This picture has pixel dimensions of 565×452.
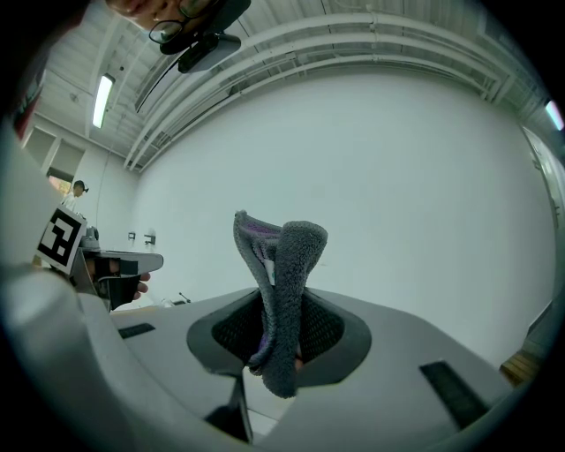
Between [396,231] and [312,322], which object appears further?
[396,231]

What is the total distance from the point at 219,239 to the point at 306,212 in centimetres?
52.3

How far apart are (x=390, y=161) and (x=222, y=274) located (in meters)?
1.04

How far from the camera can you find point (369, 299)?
1.377 feet

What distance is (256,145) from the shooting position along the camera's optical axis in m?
0.81

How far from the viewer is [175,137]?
4.508 feet

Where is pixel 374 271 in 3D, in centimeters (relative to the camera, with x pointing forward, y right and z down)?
(43.9, 35.8, 18.9)

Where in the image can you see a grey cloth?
[296,257]

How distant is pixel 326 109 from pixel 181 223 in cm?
135.6

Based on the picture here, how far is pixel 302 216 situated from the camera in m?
0.59

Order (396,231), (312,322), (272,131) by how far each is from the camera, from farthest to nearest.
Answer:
(272,131) > (396,231) > (312,322)

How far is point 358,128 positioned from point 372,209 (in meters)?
0.48

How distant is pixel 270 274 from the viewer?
0.314 ft

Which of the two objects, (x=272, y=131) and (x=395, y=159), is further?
(x=272, y=131)

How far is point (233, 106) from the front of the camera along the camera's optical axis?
110.4cm

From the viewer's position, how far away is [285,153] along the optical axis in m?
0.71

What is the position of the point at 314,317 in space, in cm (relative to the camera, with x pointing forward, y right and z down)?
(7.7, 2.2, 6.3)

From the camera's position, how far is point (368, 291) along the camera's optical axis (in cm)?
42.9
